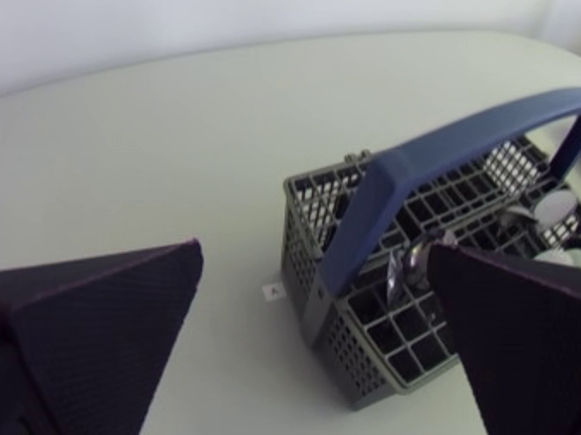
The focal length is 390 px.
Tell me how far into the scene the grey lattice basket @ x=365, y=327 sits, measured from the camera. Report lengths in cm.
20.3 centimetres

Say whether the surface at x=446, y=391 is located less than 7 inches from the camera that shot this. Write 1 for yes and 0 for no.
0

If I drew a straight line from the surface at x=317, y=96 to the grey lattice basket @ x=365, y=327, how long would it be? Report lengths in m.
0.354 metres

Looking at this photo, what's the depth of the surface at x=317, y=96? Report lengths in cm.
48.3 centimetres

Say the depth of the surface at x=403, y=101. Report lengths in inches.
19.4 inches

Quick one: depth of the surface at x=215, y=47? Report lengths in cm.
53.9 centimetres

